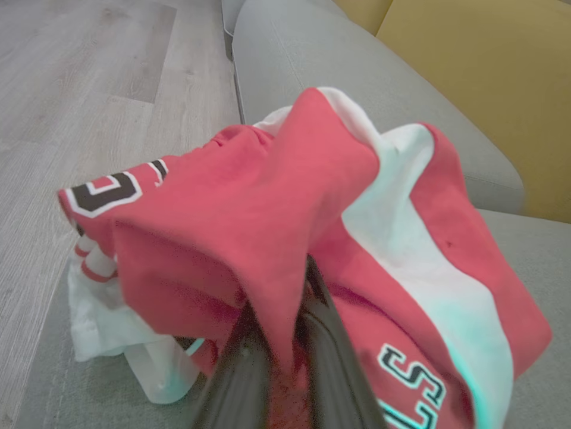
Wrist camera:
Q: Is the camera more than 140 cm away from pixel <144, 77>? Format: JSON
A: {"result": false}
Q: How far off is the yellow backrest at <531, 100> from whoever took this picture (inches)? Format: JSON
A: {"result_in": 27.9}
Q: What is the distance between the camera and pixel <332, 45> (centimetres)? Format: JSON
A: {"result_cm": 80.7}
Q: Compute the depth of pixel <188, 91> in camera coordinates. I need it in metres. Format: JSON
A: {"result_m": 1.140}
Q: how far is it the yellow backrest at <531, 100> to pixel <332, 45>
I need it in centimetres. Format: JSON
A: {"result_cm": 51.7}
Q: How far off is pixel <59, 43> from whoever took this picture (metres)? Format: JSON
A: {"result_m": 1.072}
